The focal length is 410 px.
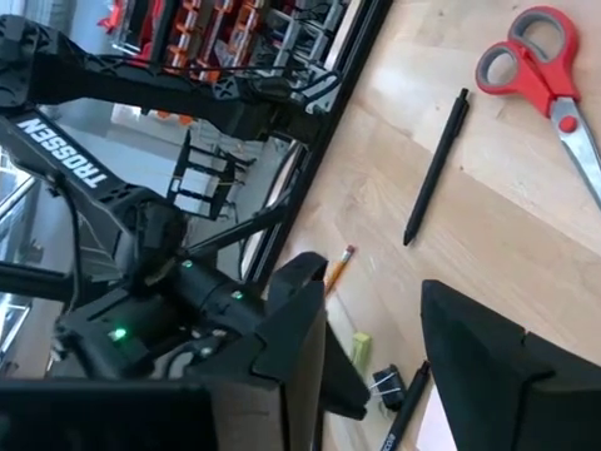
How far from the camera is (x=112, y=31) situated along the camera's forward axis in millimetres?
4012

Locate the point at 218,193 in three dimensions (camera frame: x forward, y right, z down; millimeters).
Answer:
(4969, -972, -383)

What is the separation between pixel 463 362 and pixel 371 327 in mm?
320

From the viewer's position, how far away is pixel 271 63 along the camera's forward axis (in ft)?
6.807

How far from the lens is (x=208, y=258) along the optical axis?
37.9 centimetres

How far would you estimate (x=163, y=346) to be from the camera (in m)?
0.309

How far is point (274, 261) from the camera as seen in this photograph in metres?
0.685

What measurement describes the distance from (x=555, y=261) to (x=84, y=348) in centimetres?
31.6

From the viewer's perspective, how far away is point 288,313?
0.083m

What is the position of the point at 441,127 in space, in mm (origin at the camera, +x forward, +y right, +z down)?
(367, 131, -91)

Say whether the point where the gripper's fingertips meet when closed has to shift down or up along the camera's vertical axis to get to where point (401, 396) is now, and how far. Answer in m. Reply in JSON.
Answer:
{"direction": "down", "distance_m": 0.117}

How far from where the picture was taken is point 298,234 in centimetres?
62.9

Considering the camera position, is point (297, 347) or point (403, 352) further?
point (403, 352)

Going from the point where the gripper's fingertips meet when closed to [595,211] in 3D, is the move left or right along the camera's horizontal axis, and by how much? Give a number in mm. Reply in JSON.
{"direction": "right", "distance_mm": 147}

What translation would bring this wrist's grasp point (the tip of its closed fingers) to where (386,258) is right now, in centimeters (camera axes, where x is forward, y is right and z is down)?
(28.4, 6.5, 1.3)

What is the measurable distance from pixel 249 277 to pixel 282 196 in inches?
6.62

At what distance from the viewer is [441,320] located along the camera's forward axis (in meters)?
0.086

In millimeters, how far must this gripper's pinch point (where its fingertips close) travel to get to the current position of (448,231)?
237

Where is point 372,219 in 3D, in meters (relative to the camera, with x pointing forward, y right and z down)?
(0.437, 0.079, -0.006)

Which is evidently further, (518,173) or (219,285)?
(219,285)

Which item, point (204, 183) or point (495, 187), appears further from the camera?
point (204, 183)

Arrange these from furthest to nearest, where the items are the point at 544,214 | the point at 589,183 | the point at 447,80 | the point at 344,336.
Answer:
the point at 344,336
the point at 447,80
the point at 544,214
the point at 589,183

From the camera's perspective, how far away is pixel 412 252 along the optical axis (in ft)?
1.171

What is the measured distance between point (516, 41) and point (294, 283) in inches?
9.54

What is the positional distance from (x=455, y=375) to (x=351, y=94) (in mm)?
552

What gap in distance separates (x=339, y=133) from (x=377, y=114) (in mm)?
101

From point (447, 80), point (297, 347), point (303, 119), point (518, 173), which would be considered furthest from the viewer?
point (303, 119)
